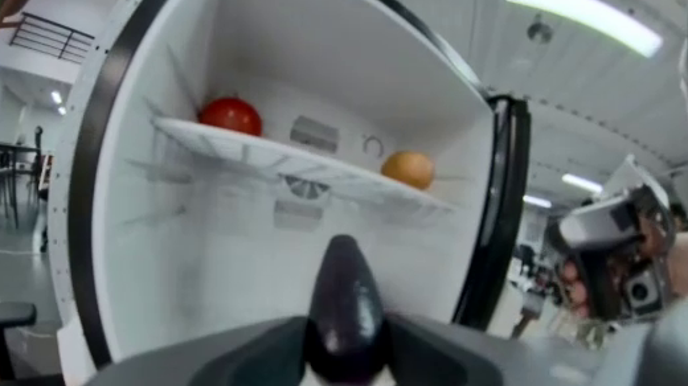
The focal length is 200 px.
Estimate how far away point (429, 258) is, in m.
0.299
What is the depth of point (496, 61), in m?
1.424
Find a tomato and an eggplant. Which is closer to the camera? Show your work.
Tomato: pixel (230, 115), depth ≈ 20.1 cm
Eggplant: pixel (347, 309), depth ≈ 9.2 cm
Depths: 9.2 < 20.1
Answer: eggplant
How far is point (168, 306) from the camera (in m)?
0.176
